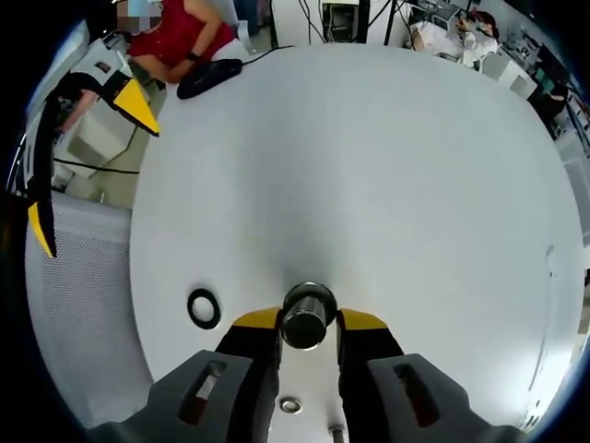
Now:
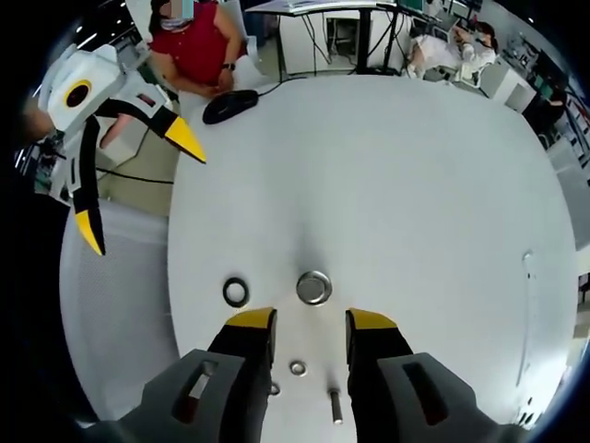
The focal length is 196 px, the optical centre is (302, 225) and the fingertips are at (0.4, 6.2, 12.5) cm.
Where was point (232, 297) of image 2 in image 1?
[200, 315]
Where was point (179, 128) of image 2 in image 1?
[131, 94]
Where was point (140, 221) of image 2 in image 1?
[100, 216]
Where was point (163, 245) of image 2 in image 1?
[126, 244]
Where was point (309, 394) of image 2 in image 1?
[305, 431]
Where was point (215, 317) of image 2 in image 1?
[182, 339]
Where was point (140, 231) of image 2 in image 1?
[101, 228]
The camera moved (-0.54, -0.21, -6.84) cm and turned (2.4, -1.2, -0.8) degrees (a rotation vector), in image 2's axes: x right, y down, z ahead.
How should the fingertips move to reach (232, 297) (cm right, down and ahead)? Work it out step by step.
Match in image 1: (200, 315)
Lens distortion: too large to triangulate
Depth: about 21.0 cm
Right of the camera: about -8.2 cm
Down from the camera: about 8.5 cm
From the fingertips = (right, down, depth) - fingertips = (-8.2, 8.5, 21.0) - (0.4, 6.2, 12.5) = (-8.6, 2.3, 8.5) cm
Between the fingers? no
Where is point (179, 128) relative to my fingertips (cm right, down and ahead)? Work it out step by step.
Match in image 1: (131, 94)
Lens distortion: too large to triangulate
Depth: about 13.3 cm
Right of the camera: about -10.9 cm
Down from the camera: about -8.6 cm
From the fingertips = (right, down, depth) - fingertips = (-10.9, -8.6, 13.3) - (0.4, 6.2, 12.5) = (-11.3, -14.8, 0.8) cm
Between the fingers? no
